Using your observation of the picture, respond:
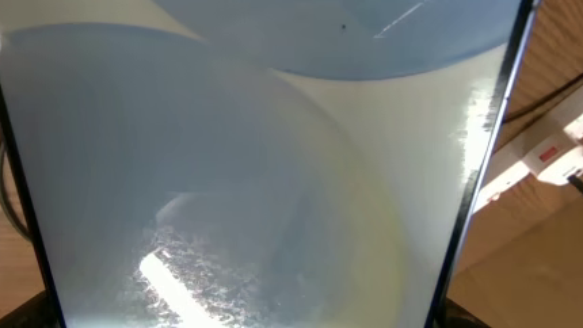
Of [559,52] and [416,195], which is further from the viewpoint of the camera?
[559,52]

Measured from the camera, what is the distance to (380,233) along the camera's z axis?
75 millimetres

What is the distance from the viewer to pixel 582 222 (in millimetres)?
805

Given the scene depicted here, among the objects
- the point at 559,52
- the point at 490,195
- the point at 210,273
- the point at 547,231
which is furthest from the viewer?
the point at 547,231

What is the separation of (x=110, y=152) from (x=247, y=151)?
0.021 metres

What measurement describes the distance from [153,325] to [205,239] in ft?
0.080

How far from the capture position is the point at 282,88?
62 millimetres

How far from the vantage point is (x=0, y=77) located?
0.059 metres

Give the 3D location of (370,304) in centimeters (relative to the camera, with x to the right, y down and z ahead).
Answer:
(1.4, 2.6, 8.3)

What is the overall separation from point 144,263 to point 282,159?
32mm

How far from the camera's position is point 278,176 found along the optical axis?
0.226ft

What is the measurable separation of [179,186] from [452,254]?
4.8cm

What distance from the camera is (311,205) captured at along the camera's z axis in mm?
72

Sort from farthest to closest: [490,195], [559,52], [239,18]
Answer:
1. [490,195]
2. [559,52]
3. [239,18]

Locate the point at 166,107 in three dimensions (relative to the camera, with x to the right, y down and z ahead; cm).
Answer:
(-1.8, -0.8, 6.2)

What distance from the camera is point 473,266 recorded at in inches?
35.46

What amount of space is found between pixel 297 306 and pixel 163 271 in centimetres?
2.6

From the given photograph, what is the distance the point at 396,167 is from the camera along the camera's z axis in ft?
0.227

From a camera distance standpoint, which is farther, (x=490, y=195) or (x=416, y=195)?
(x=490, y=195)

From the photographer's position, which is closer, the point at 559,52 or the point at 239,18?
the point at 239,18

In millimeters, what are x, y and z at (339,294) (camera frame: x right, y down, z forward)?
(9, 24, 82)

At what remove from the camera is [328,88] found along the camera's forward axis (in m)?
0.062

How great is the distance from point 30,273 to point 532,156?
0.485 meters
